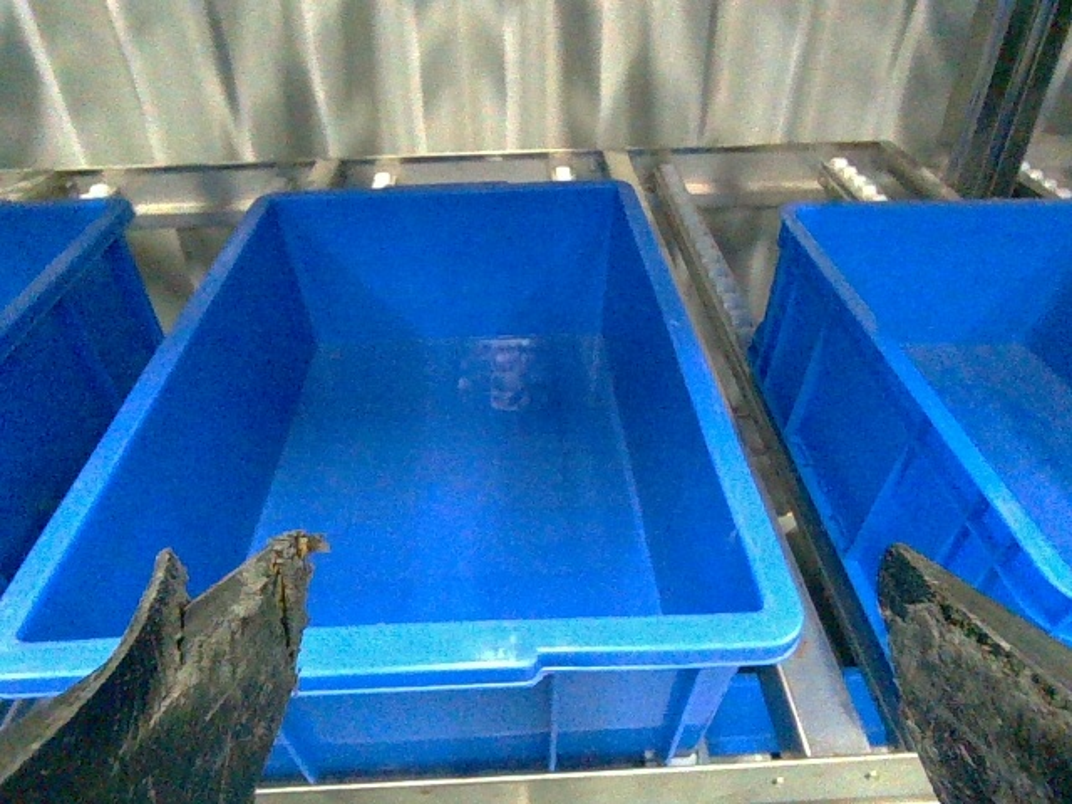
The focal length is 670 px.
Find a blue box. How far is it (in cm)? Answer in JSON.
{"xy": [456, 381], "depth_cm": 70.1}
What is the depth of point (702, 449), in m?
0.40
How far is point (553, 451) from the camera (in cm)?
61.4
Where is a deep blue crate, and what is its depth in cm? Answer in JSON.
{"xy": [79, 330], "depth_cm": 55.3}
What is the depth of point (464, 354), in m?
0.74
